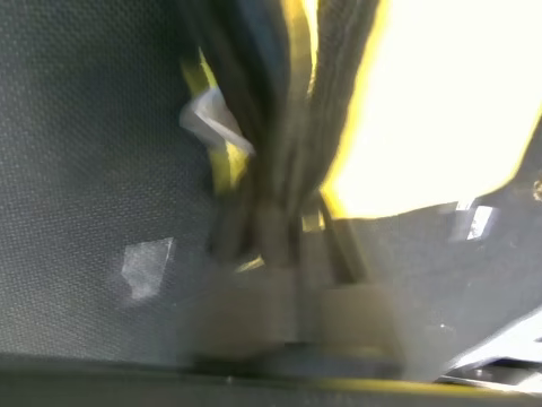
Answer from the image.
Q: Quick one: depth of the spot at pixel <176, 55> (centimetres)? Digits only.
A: 11.3
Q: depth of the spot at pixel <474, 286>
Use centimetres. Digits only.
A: 31.1
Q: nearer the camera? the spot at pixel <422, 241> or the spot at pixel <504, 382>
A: spot at pixel <422, 241>
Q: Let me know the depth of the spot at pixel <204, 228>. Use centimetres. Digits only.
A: 14.6
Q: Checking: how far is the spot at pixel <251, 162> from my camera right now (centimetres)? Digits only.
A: 10.6
